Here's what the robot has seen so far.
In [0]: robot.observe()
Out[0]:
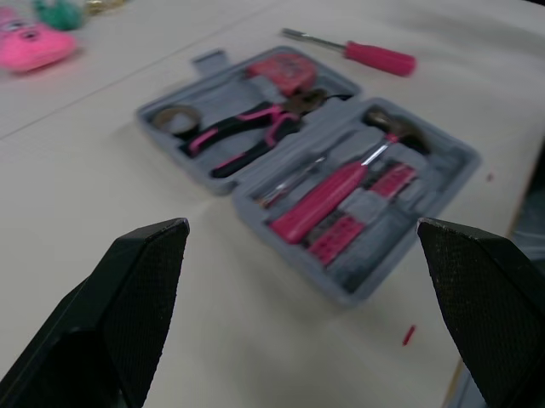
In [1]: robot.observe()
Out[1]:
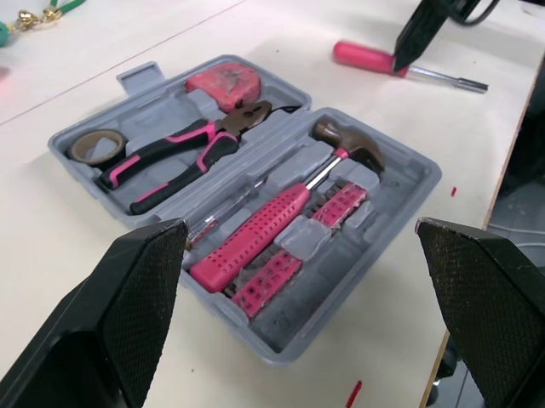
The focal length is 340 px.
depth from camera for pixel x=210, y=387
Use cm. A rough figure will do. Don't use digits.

eighteen centimetres

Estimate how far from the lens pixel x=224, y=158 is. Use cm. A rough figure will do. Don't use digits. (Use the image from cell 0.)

twenty-eight centimetres

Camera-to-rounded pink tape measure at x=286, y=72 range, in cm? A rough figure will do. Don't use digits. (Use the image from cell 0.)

thirty-five centimetres

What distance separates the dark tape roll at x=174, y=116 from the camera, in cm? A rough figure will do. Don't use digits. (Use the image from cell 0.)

thirty centimetres

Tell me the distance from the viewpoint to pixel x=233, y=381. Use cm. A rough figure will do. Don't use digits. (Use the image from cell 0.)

nineteen centimetres

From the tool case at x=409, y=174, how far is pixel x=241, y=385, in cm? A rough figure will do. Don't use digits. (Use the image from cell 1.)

twenty centimetres

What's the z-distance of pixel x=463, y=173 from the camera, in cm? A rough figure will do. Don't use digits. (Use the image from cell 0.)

twenty-nine centimetres

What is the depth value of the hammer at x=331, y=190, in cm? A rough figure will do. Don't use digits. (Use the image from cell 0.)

twenty-six centimetres

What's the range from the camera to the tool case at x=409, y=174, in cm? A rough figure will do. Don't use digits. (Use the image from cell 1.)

twenty-eight centimetres

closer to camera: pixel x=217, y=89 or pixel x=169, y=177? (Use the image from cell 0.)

pixel x=169, y=177

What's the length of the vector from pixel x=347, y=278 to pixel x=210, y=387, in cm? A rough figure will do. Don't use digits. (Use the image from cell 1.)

ten centimetres

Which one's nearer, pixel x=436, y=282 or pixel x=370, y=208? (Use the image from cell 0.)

pixel x=436, y=282

